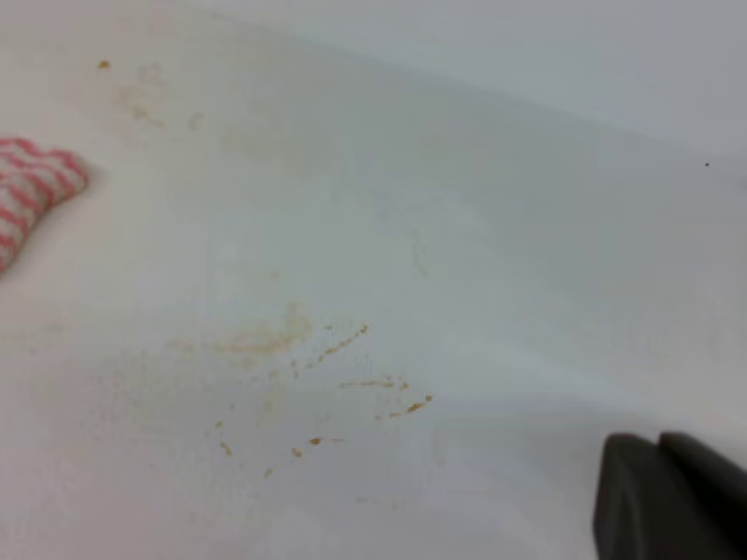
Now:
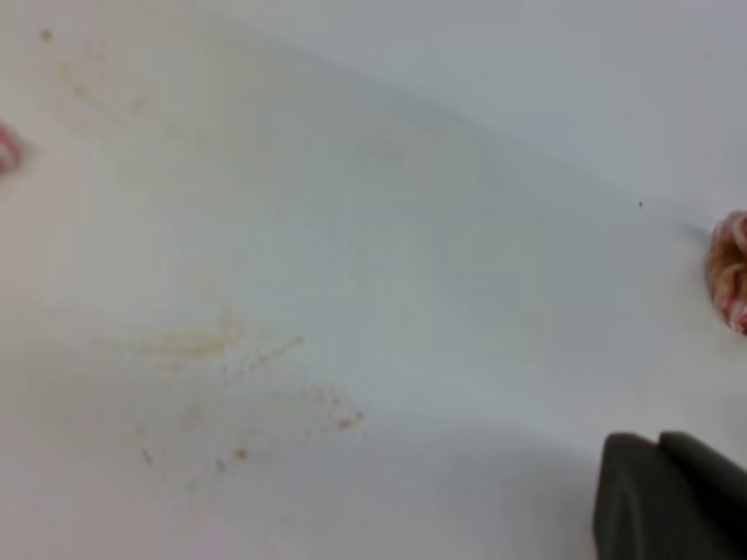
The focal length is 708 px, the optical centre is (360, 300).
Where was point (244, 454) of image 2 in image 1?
[318, 442]
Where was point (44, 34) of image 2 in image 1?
[101, 65]
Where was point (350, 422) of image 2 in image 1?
[419, 405]
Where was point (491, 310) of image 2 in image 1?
[555, 285]
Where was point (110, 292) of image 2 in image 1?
[181, 299]
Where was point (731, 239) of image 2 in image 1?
out of view
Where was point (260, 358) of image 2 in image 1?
[327, 350]
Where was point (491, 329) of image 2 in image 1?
[556, 304]
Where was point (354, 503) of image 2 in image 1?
[428, 482]
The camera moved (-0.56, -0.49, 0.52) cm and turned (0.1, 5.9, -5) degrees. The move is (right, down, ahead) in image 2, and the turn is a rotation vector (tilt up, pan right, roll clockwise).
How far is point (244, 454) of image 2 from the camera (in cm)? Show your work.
Match in image 1: (318, 442)
Lens distortion: small
Without the rotation = (318, 442) rotated by (-0.1, -5.9, 5) degrees = (232, 438)
Parallax in y = 438 - 454 = -16 px
Pixels from centre = 438 - 300 = 138 px
Depth = (focal length * move down - pixels from centre * move ahead) / parallax = (708 * (-0.49) - 138 * 0.52) / (-16) = (-346.92 - 71.76) / (-16) = -418.68 / (-16) = 26.2 cm
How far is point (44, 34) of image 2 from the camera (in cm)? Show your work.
Match in image 1: (101, 65)
Lens distortion: small
Without the rotation = (101, 65) rotated by (-0.1, -5.9, 5) degrees = (38, 30)
Parallax in x = 38 - 44 = -6 px, too small to triangulate
Depth ~ 43.9 cm
